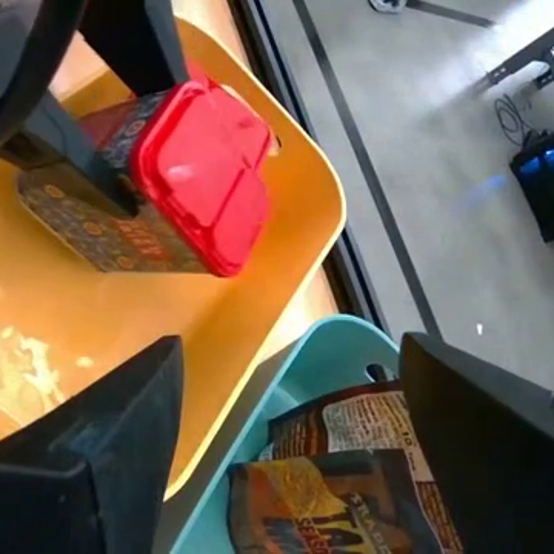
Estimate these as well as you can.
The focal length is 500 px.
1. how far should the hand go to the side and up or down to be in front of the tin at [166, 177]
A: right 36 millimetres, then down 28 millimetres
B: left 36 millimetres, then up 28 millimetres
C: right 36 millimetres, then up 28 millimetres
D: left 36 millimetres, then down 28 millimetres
B
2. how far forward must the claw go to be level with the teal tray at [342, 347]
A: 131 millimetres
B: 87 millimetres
A
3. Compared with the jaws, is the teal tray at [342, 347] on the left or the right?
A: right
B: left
A
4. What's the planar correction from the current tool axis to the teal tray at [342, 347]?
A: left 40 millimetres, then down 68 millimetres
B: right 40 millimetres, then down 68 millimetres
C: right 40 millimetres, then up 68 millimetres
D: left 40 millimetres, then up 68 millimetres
B
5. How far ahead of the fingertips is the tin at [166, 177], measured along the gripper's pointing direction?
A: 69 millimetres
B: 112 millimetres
A
